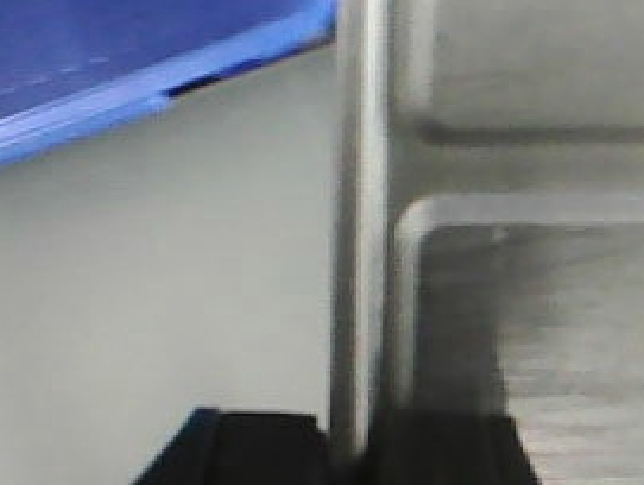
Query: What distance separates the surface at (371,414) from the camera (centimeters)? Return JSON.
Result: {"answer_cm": 11.2}
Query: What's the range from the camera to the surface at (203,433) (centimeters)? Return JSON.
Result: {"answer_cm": 10.5}
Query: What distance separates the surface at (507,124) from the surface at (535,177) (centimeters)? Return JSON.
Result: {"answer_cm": 0.7}
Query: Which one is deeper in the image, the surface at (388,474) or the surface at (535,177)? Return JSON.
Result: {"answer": "surface at (535,177)"}
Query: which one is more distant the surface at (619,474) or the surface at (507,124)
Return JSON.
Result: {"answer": "surface at (619,474)"}
